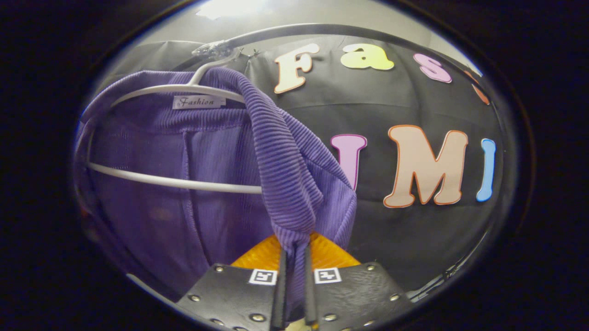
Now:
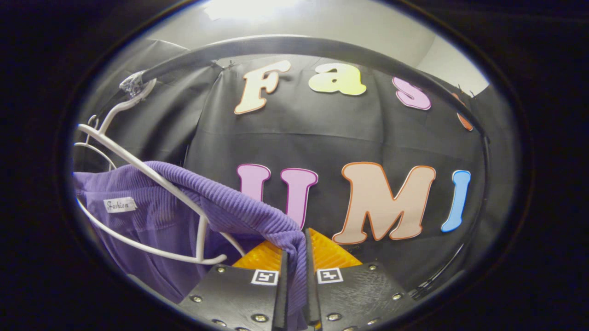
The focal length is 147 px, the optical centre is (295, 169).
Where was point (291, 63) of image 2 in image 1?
[318, 45]
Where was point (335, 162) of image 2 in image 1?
[380, 126]
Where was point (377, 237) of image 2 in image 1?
[423, 200]
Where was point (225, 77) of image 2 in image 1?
[254, 64]
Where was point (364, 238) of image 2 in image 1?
[412, 201]
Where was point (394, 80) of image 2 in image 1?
[415, 57]
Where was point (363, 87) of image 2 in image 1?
[391, 63]
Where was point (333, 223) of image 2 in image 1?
[382, 186]
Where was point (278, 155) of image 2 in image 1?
[326, 124]
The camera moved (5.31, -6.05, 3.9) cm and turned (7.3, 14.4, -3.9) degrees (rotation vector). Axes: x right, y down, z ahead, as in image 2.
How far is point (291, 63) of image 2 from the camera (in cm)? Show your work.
Match in image 1: (318, 45)
Lens distortion: too large to triangulate
Depth by eye: about 58.7 cm
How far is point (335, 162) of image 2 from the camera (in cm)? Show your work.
Match in image 1: (380, 126)
Lens distortion: too large to triangulate
Depth by eye: about 43.8 cm
